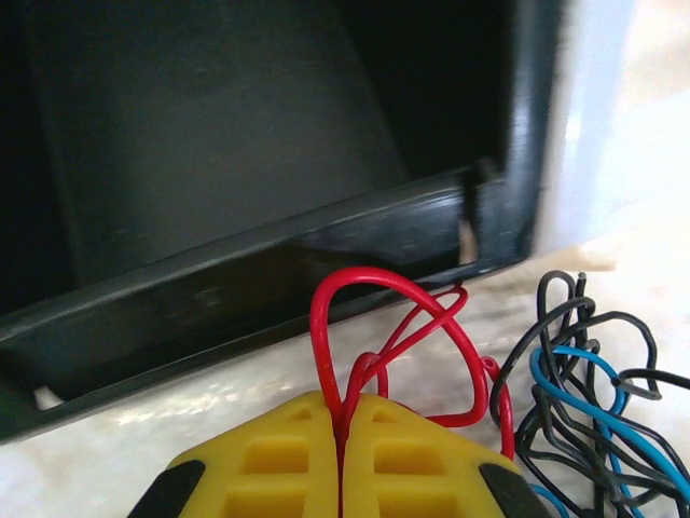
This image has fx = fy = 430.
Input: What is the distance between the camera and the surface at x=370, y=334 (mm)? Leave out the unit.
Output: 119
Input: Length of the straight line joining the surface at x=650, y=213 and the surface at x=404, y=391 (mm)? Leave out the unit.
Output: 93
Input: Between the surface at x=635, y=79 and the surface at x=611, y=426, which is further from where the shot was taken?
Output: surface at x=635, y=79
